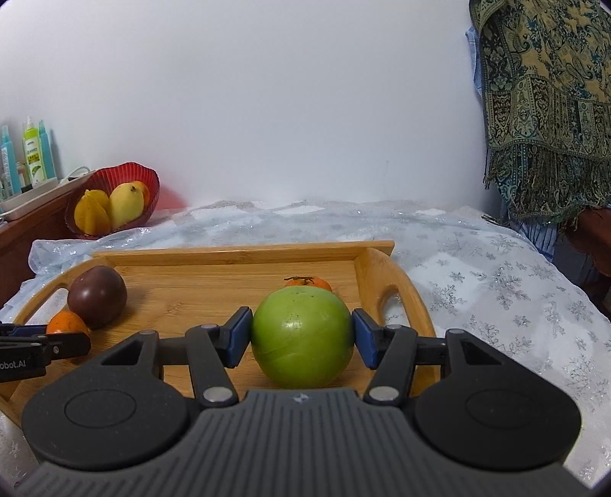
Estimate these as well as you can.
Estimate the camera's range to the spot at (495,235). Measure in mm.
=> 362 millimeters
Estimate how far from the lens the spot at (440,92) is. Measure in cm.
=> 49 centimeters
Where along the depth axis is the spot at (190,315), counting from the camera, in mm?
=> 231 millimeters
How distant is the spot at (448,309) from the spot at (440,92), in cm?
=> 49 centimeters
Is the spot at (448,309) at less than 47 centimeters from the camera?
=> Yes
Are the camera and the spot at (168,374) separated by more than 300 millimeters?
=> No
